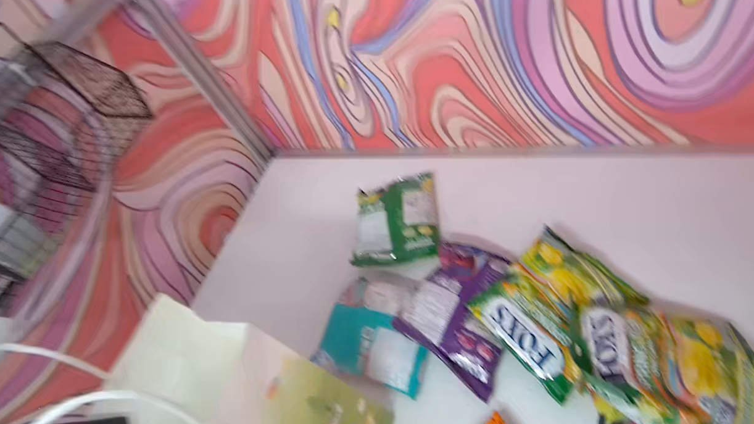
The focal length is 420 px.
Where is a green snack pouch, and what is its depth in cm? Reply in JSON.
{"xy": [395, 210], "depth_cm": 62.9}
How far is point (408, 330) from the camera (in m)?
0.50
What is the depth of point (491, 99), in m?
0.64
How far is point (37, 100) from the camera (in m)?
0.56
